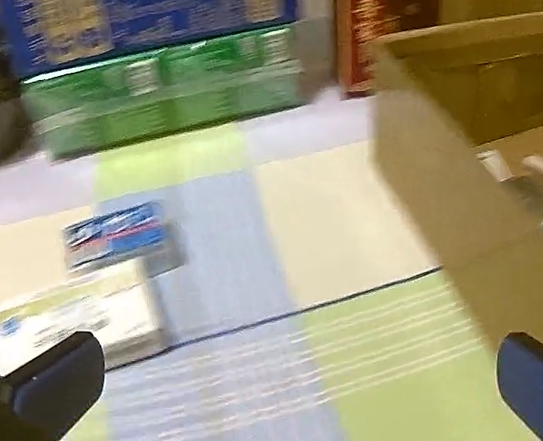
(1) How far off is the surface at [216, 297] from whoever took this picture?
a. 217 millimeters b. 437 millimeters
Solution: b.
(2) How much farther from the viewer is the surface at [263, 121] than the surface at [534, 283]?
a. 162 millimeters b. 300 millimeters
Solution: b.
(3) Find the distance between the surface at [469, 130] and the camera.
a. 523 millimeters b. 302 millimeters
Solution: a.
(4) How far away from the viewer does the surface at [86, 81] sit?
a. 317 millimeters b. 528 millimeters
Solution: b.
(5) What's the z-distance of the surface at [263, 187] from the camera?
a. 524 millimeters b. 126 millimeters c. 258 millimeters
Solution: a.
